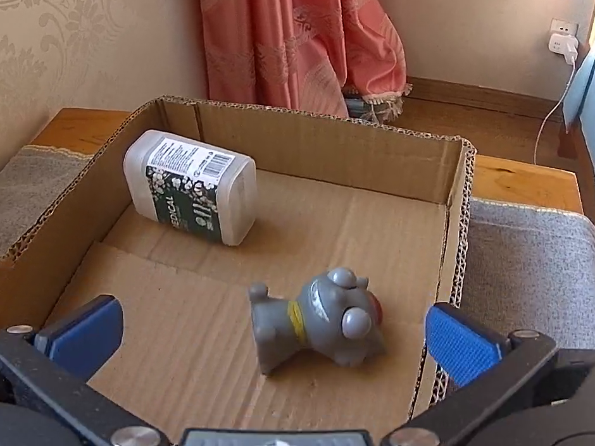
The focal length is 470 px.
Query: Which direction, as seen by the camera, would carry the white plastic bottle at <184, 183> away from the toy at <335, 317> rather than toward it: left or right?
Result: left
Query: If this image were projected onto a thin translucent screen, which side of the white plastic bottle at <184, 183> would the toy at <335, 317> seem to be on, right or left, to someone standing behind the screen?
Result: left
